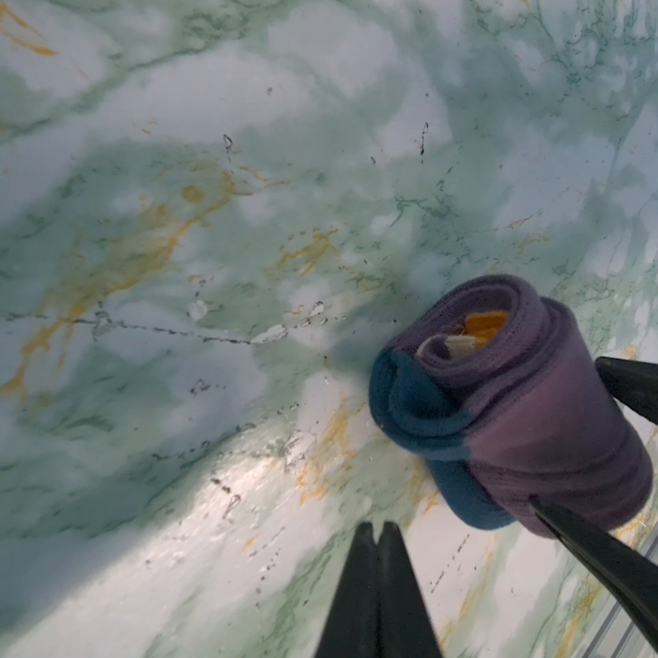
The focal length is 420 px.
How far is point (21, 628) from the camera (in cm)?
9.6
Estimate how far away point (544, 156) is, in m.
0.206
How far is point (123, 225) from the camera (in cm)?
10.4
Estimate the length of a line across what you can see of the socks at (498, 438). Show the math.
True span ~ 6.6 cm
Endpoints: (438, 488), (593, 362)
Span in pixels = sqrt((593 - 438)**2 + (488 - 362)**2) = 200 px
